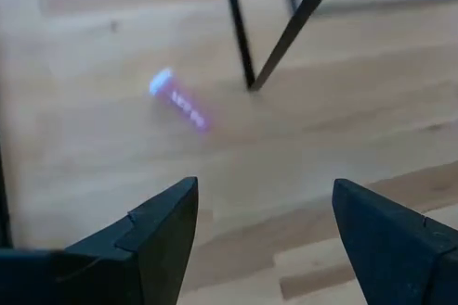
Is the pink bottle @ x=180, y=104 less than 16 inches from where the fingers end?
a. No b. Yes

b

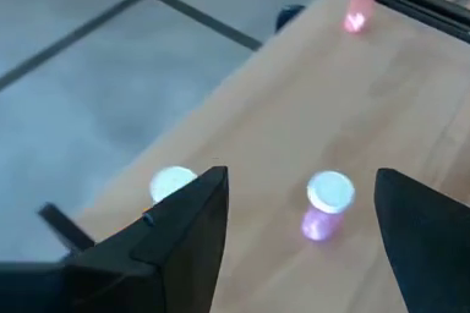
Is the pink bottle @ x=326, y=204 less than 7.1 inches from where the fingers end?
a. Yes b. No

a

